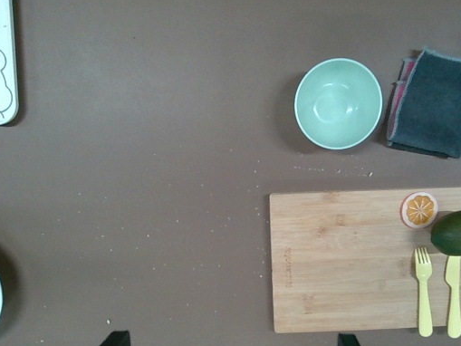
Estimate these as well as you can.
What is the direct line distance between the orange slice near (x=419, y=208) and the yellow fork near (x=424, y=271) in metres? -> 0.101 metres
Determine whether the orange slice is narrower than 0.03 metres. Yes or no? -> no
